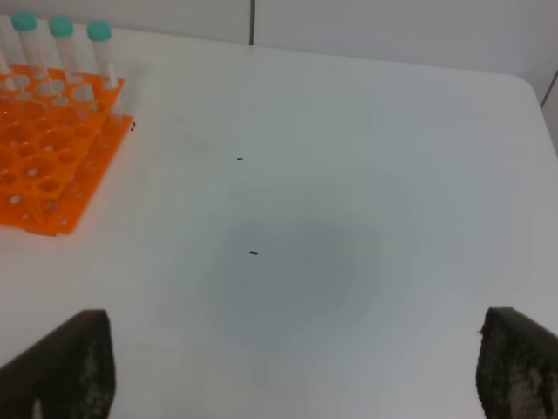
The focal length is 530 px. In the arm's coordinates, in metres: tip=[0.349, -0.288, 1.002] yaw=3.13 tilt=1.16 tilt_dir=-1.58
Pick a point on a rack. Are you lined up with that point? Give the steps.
Rack: pixel (44, 167)
Spot straight below the gripper: below the image
Error right in the image ~ -0.199 m
Error up in the image ~ 0.293 m
Image right, in the arm's axes = (cos(yaw), sin(yaw)) = (cos(3.13), sin(3.13)) = (-1.000, 0.012)
Image up, in the arm's axes = (-sin(yaw), cos(yaw)) = (-0.012, -1.000)
Move = error right * image right + error up * image up = -0.199 * (-1.000, 0.012) + 0.293 * (-0.012, -1.000) = (0.195, -0.295) m
Goal = tip + move = (0.349, -0.288) + (0.195, -0.295) = (0.544, -0.583) m
Distance to move = sqrt(0.195**2 + (-0.295)**2) = 0.354 m
Lined up (within 0.02 m)? 0.354 >= 0.02, so no
